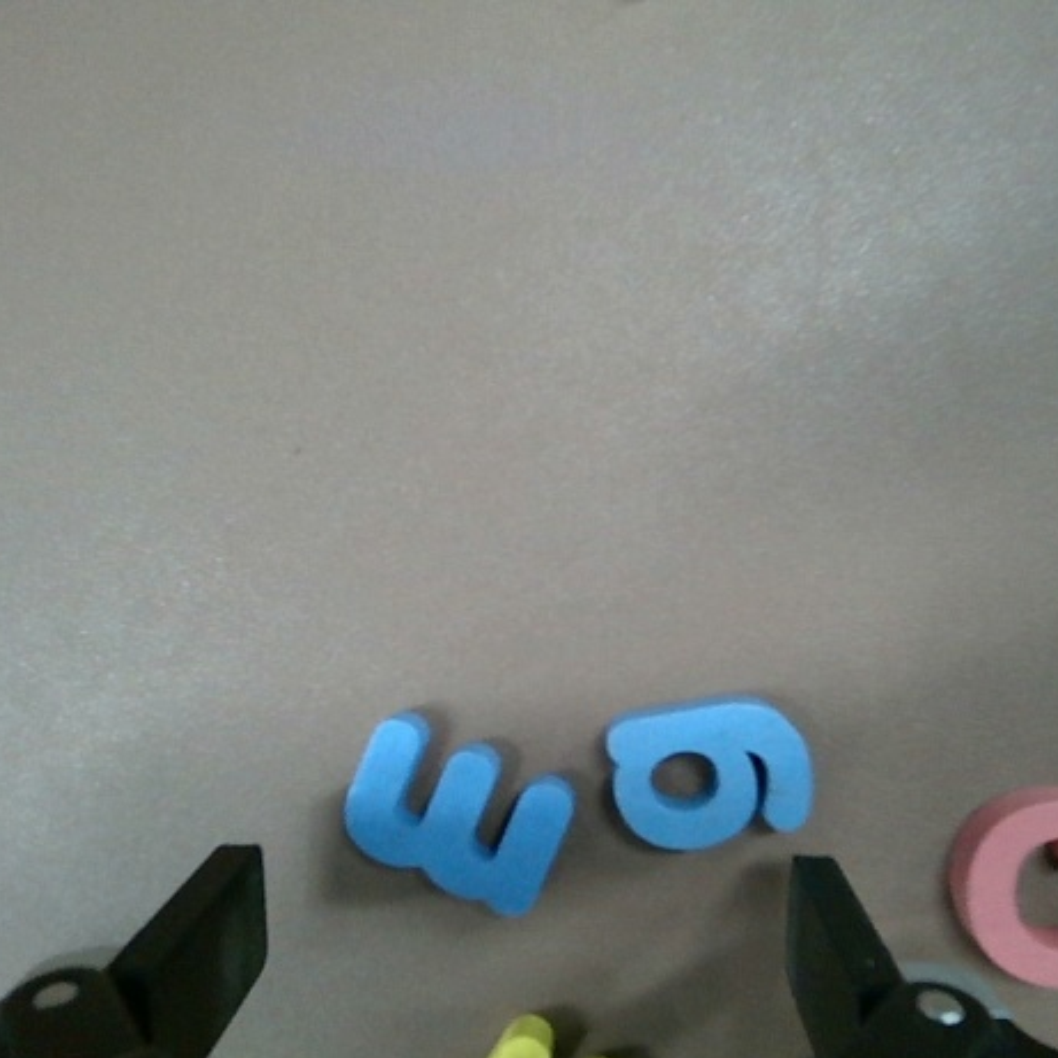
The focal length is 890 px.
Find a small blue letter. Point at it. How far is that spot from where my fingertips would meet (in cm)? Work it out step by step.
Where the fingertips would meet: at (527, 897), depth ≈ 16.4 cm
Small blue letter: at (434, 843), depth ≈ 14.9 cm
Forward = object depth - fingertip depth = 14.9 - 16.4 = -1.5 cm
Right of the fingertips ≈ -1.5 cm
Down from the fingertips ≈ -1.5 cm
Distance = √(forward² + right² + down²) = √((-1.5)² + (-1.5)² + (-1.5)²) = 2.6 cm
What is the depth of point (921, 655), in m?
0.151
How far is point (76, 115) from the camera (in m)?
0.156
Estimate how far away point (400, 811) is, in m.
0.151
